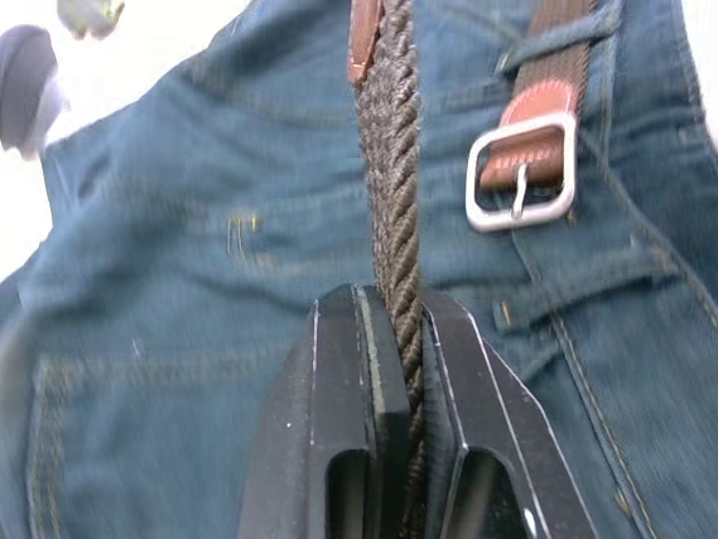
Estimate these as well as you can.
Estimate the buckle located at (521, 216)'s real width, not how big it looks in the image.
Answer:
4.1 centimeters, roughly.
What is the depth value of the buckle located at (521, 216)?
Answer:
17.9 centimeters, roughly.
